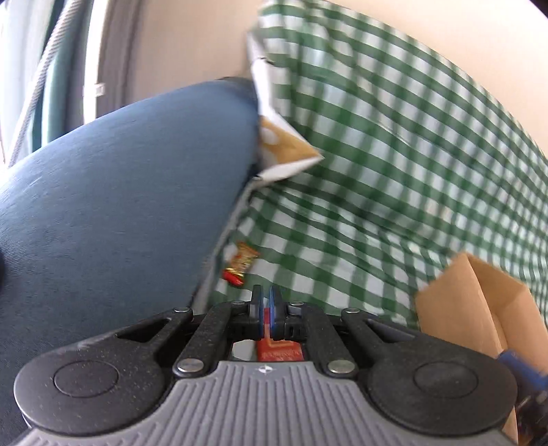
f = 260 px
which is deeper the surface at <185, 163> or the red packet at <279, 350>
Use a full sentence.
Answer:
Between the surface at <185, 163> and the red packet at <279, 350>, the greater distance from the camera belongs to the red packet at <279, 350>.
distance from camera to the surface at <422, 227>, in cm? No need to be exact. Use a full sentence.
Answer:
From where the picture was taken, the surface at <422, 227> is about 52 centimetres away.
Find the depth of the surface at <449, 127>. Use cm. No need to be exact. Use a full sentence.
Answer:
In camera coordinates, the surface at <449, 127> has a depth of 46 centimetres.
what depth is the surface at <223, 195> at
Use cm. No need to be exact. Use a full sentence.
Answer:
The surface at <223, 195> is at a depth of 27 centimetres.
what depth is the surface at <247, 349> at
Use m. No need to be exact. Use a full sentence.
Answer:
Looking through the camera, the surface at <247, 349> is about 0.26 metres away.
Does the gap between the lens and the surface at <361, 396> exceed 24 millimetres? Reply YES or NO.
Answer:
YES
